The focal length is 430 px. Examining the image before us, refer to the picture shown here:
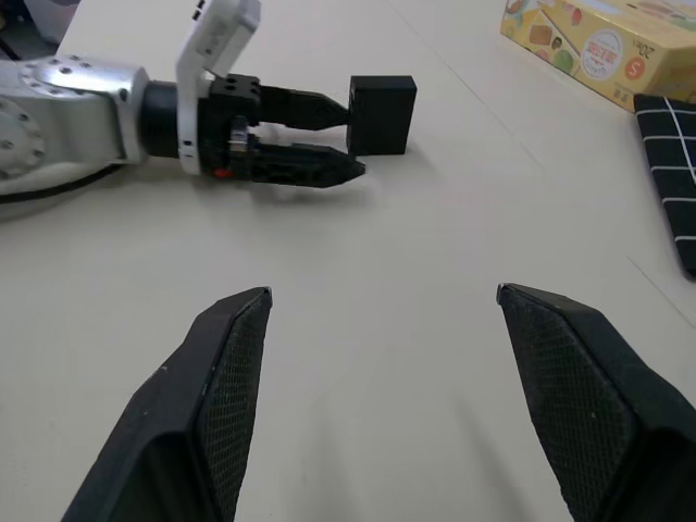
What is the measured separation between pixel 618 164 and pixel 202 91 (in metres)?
0.313

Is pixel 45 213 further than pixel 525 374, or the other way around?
pixel 45 213

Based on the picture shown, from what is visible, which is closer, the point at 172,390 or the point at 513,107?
the point at 172,390

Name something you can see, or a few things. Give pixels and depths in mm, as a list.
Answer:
- box (383, 112): 301 mm

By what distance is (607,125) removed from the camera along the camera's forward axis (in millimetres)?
381

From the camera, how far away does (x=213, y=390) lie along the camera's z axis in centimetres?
6.4

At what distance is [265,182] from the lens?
10.76 inches

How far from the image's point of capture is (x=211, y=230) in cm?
26.8

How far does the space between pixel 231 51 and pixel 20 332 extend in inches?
7.17

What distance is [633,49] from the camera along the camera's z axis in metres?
0.380

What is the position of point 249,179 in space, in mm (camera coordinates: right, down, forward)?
(-59, -51, 270)

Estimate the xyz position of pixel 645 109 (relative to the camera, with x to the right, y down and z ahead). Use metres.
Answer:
(0.261, -0.131, 0.367)

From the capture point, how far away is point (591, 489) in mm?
67

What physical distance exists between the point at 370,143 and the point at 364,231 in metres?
0.082

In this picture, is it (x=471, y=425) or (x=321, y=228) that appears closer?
(x=471, y=425)

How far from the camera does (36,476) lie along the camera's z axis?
0.170 metres

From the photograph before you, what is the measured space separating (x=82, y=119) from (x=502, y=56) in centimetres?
43.2

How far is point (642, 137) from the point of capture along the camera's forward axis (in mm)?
345
